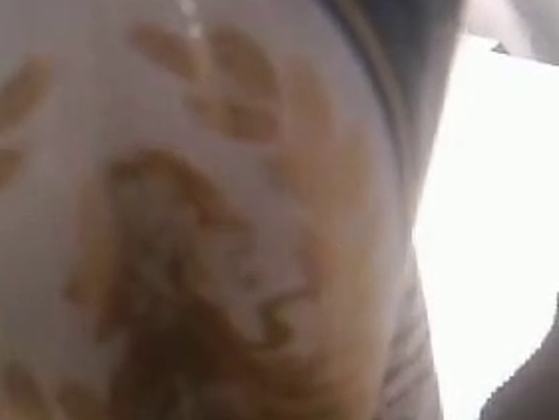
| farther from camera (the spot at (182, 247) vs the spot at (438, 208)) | The spot at (438, 208). |
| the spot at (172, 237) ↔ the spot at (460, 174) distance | 90 cm. |
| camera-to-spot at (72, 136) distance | 6 cm. |
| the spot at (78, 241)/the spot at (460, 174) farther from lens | The spot at (460, 174). |
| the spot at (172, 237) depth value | 6 cm. |
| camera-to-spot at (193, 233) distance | 6 cm. |
